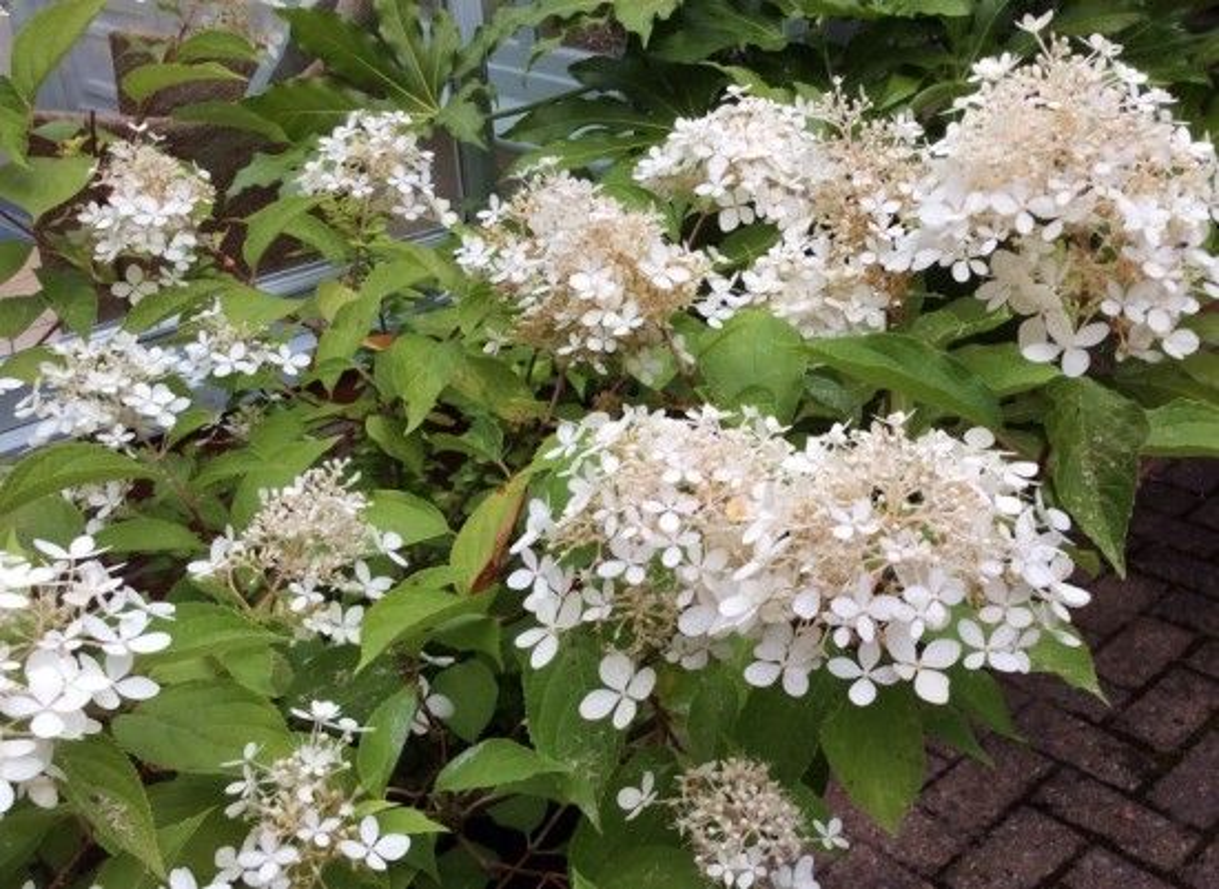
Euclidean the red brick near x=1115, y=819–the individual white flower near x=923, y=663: 1.423 m
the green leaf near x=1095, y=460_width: 0.044 m
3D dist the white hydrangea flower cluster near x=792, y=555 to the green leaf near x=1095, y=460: 0.237 m
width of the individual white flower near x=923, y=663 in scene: 0.035 m
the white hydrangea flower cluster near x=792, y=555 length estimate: 0.246 m
